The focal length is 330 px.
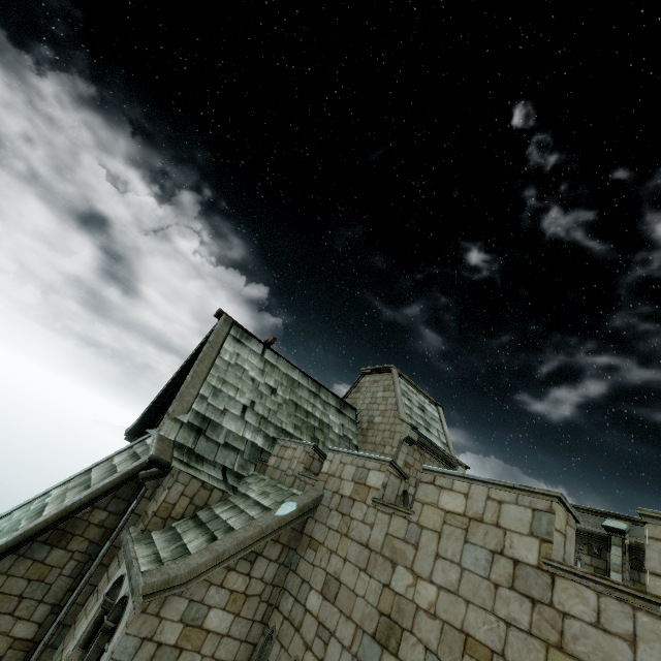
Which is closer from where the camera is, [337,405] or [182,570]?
[182,570]

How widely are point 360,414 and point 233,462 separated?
8.26 m

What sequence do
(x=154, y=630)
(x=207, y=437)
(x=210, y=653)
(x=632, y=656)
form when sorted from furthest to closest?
1. (x=207, y=437)
2. (x=210, y=653)
3. (x=154, y=630)
4. (x=632, y=656)

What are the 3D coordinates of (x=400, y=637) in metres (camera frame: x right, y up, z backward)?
(1.04, -4.58, -4.93)

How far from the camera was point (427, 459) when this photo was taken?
49.8 ft

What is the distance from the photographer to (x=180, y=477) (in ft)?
29.5

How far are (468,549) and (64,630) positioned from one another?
9.53 m

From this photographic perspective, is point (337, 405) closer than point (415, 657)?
No

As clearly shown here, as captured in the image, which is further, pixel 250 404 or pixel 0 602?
pixel 250 404

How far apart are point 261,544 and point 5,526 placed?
792 cm

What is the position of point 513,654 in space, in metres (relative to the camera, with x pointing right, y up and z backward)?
(2.17, -3.84, -3.92)

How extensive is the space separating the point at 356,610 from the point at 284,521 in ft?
7.60

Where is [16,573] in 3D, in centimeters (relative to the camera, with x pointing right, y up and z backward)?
(-746, -577, -784)

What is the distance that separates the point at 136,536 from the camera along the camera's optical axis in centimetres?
816

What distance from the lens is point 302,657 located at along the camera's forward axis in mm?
5902

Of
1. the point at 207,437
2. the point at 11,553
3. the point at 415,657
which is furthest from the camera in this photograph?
the point at 207,437

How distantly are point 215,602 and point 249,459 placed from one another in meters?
5.02

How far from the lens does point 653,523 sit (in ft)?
12.2

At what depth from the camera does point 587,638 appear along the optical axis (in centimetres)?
357

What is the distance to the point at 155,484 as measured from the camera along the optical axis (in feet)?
30.4

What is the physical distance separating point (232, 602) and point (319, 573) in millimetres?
1848

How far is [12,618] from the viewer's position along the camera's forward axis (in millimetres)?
7695

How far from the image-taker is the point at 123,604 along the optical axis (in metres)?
6.63
